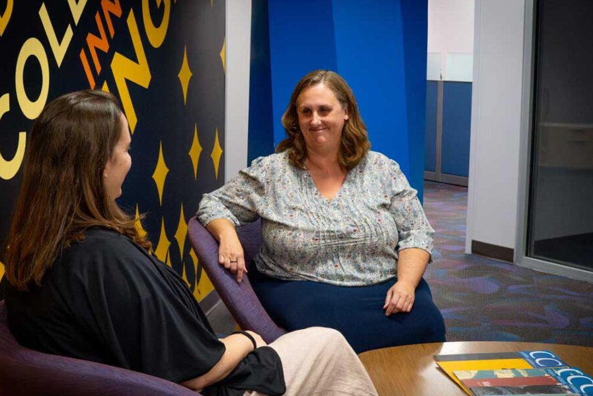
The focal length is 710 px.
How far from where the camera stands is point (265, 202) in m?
2.62

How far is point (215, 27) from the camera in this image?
4003 mm

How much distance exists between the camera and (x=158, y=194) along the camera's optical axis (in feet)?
10.4

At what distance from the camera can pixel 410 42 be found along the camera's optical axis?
3.73 metres

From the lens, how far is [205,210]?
259 centimetres

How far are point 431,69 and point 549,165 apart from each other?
4.93 meters

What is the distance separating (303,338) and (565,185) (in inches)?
149

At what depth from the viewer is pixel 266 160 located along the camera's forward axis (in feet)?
8.80

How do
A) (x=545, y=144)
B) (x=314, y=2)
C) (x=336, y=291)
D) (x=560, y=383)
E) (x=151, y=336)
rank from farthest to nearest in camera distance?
(x=545, y=144)
(x=314, y=2)
(x=336, y=291)
(x=560, y=383)
(x=151, y=336)

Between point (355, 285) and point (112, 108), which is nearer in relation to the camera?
point (112, 108)

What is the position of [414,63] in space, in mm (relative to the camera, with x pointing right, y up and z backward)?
(619, 704, -3745)

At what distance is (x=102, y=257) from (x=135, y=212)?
61.0 inches

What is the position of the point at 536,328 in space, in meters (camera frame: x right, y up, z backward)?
(1.28, -0.70, -3.79)

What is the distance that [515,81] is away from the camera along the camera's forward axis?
5.02 m

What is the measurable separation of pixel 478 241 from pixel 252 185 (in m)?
3.19

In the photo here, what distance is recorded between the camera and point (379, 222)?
101 inches

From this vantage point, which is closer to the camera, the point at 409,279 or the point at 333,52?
the point at 409,279

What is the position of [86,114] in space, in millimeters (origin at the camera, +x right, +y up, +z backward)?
(-424, 168, -1430)

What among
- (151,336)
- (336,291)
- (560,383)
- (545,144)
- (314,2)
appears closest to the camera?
(151,336)

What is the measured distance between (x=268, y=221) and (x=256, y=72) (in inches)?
50.3

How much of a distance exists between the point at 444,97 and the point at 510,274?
512 centimetres

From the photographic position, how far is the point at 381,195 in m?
2.62

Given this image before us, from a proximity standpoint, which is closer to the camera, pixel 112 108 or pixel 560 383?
pixel 112 108
